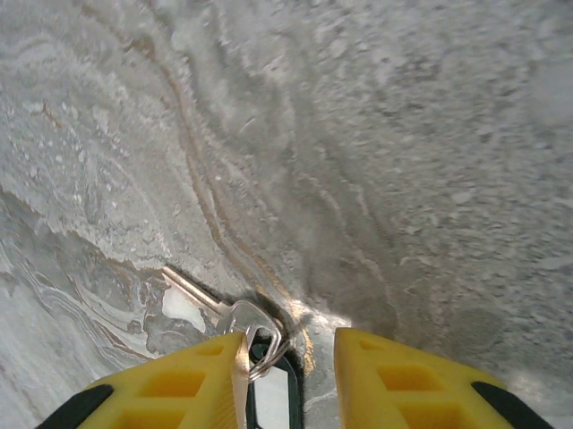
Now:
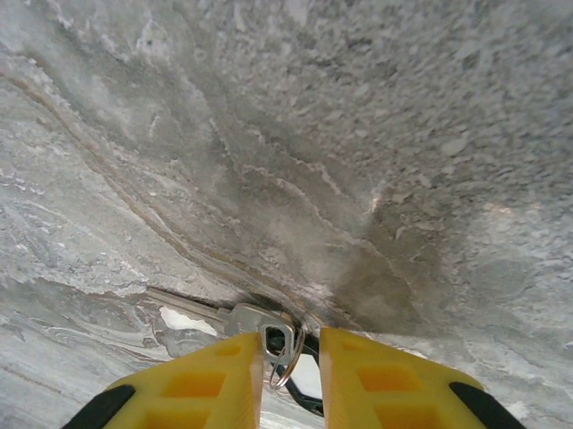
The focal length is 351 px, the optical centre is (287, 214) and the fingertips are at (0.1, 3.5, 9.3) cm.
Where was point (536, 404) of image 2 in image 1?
out of view
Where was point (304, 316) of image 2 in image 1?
[295, 329]
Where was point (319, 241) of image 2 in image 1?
[335, 254]
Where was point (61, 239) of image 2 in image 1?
[116, 199]
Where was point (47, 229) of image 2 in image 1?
[111, 187]
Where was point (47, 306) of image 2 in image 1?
[60, 262]
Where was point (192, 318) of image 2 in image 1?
[193, 306]
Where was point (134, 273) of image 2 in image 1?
[162, 248]
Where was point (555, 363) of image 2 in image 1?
out of view
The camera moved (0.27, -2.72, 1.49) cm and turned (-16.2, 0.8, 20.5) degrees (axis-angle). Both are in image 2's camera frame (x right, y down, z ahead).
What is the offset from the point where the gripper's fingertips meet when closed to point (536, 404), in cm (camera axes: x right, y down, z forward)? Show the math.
In image 1: out of view, so can't triangulate
Estimated depth ≈ 9.2 cm
Right of the camera = (x - centre x) * depth / focal length = (536 - 287) * 9.2 / 351 = 6.5 cm
Down from the camera = (y - centre y) * depth / focal length = (404 - 214) * 9.2 / 351 = 5.0 cm
From the fingertips = (right, down, depth) - fingertips = (6.5, 5.0, 9.2) - (0.1, 3.5, 9.3) = (6.4, 1.5, -0.1) cm
Is that point where the fingertips would close? no
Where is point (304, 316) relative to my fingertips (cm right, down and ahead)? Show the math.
In image 1: (295, 329)
Lens distortion: small
With the camera's turn undone = (295, 329) rotated by (16.2, -0.8, -20.5) degrees = (311, 219)
Shift in y = 219 - 316 = -97 px
Pixels from centre = 219 - 214 = 5 px
Depth = (focal length * move down - pixels from centre * move ahead) / shift = (351 * (-2.72) - 5 * 1.49) / (-97) = (-954.72 - 7.45) / (-97) = -962.17 / (-97) = 9.9 cm
Right of the camera = (x - centre x) * depth / focal length = (304 - 287) * 9.9 / 351 = 0.5 cm
Down from the camera = (y - centre y) * depth / focal length = (316 - 214) * 9.9 / 351 = 2.9 cm
From the fingertips = (right, down, depth) - fingertips = (0.5, 2.9, 9.9) - (0.1, 3.5, 9.3) = (0.4, -0.6, 0.6) cm
Is that point where the fingertips would close? maybe
